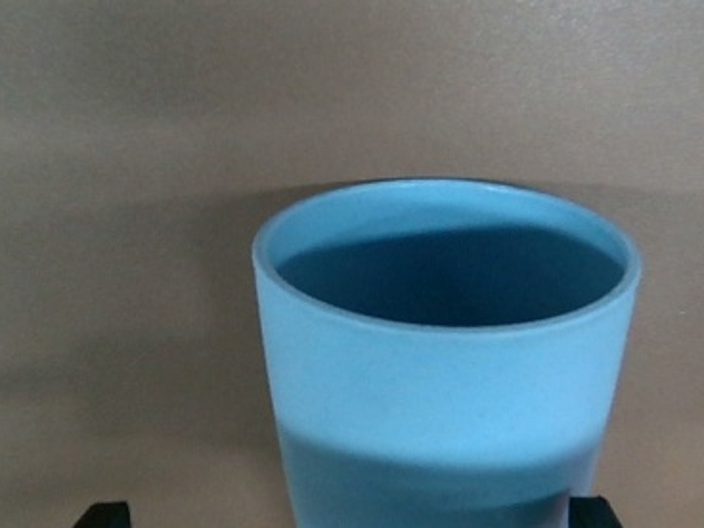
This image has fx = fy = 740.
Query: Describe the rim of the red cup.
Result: The cup is light blue rather than red, and its rim is round and smooth.
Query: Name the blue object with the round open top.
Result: It is a cup.
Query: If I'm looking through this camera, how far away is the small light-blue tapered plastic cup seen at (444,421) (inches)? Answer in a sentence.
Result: The depth of the small light-blue tapered plastic cup seen at (444,421) is 5.2 inches.
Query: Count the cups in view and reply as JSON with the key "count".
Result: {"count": 1}
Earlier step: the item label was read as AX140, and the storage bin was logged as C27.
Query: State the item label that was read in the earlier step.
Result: The item label was read as AX140.
